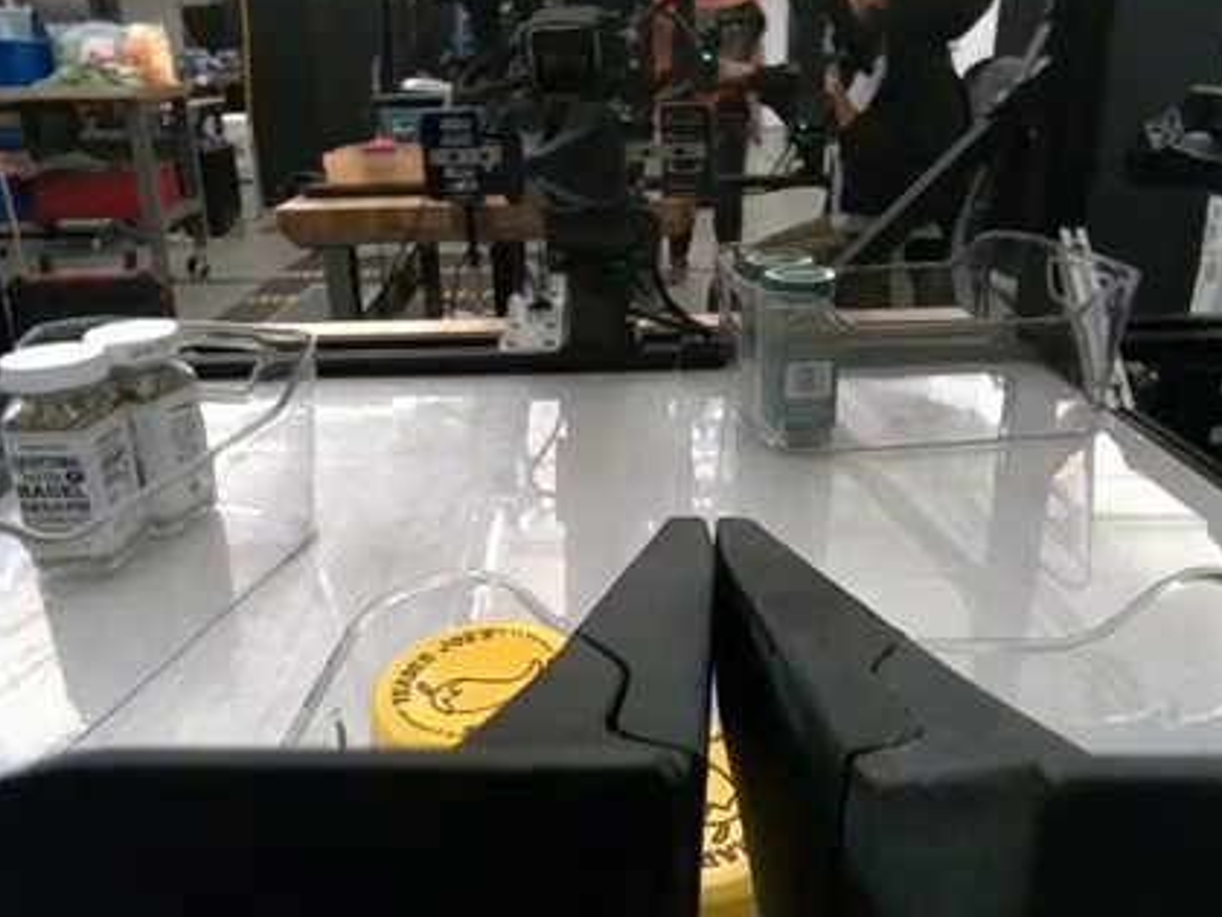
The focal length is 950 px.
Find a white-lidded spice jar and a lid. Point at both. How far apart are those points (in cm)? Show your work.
White-lidded spice jar: at (155, 382), depth ≈ 49.2 cm
Lid: at (59, 365), depth ≈ 44.9 cm
Offset in the image plane ≈ 2.6 cm
Depth offset = 49.2 - 44.9 = 4.3 cm
Distance = √(offset in the image plane² + depth offset²) = √(2.6² + 4.3²) = 5.0 cm
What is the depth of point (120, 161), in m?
4.036
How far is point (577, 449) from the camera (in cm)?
62.6
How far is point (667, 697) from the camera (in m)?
0.064
